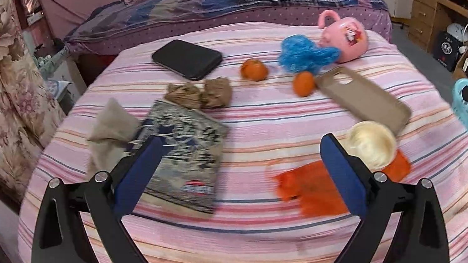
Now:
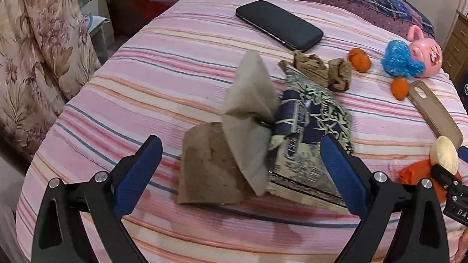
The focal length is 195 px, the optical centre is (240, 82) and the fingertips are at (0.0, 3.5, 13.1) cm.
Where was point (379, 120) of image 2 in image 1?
[266, 124]
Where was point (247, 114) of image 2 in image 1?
[103, 140]
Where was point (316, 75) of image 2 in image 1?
[186, 99]
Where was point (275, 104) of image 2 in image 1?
[131, 130]
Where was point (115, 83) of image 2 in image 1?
[68, 134]
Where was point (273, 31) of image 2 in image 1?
[175, 67]
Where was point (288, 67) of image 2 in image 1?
[158, 100]
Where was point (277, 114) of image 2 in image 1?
[133, 137]
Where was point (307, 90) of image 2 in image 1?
[164, 116]
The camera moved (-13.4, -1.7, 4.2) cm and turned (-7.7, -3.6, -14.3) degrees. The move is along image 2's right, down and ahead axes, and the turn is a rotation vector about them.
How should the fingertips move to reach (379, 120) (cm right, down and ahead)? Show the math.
Same point in image 1: (266, 124)
Lens distortion: too large to triangulate
Depth by eye ≈ 19.0 cm
Right of the camera ≈ 17.1 cm
Down from the camera ≈ 4.6 cm
Offset = (right, down, depth) - fingertips = (17.1, 4.6, 19.0) - (0.0, 3.5, 13.1) = (17.1, 1.1, 5.9) cm
Would closing now pinch that exact spot? no
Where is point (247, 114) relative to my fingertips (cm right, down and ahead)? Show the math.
Same point in image 1: (103, 140)
Lens distortion: too large to triangulate
Depth by eye ≈ 11.9 cm
Right of the camera = (x - centre x) · depth / focal length = (247 - 240) · 11.9 / 195 = 0.4 cm
Down from the camera = (y - centre y) · depth / focal length = (114 - 82) · 11.9 / 195 = 2.0 cm
Offset = (right, down, depth) - fingertips = (0.4, 2.0, 11.9) - (0.0, 3.5, 13.1) = (0.4, -1.5, -1.2) cm
Would closing now pinch that exact spot? maybe
